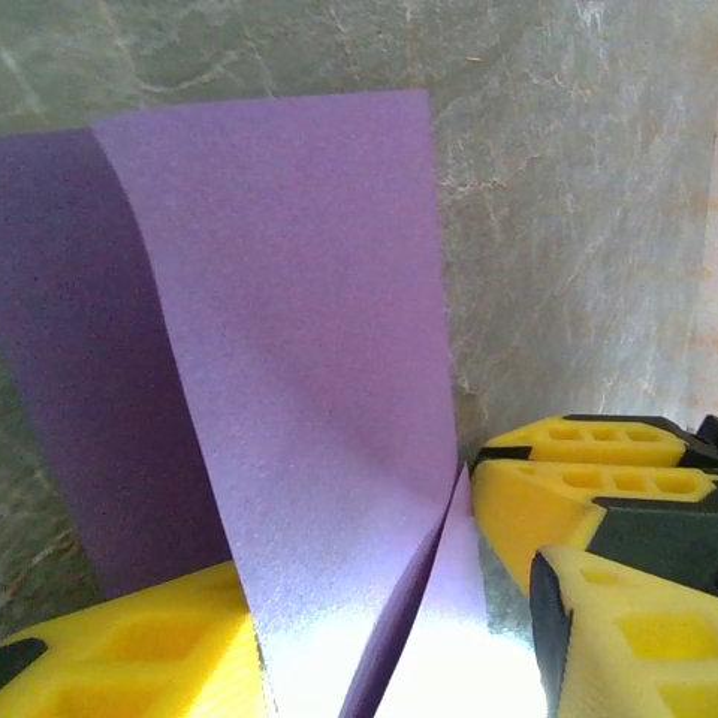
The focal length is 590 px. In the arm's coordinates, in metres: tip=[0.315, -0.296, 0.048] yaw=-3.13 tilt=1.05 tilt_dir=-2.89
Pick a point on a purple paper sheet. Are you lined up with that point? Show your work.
Purple paper sheet: pixel (286, 213)
Going straight down, the gripper lands at: (327, 546)
Error right in the picture ~ 0.000 m
Error up in the picture ~ 0.056 m
Picture right, in the arm's axes = (cos(yaw), sin(yaw)) = (cos(-3.13), sin(-3.13)) = (-1.000, -0.012)
Picture up, in the arm's axes = (-sin(yaw), cos(yaw)) = (0.012, -1.000)
Move = error right * picture right + error up * picture up = 0.000 * (-1.000, -0.012) + 0.056 * (0.012, -1.000) = (0.001, -0.056) m
Target = tip + move = (0.315, -0.296) + (0.001, -0.056) = (0.316, -0.352) m
Distance to move = sqrt(0.001**2 + (-0.056)**2) = 0.056 m
Lined up (within 0.02 m)? 0.056 >= 0.02, so no
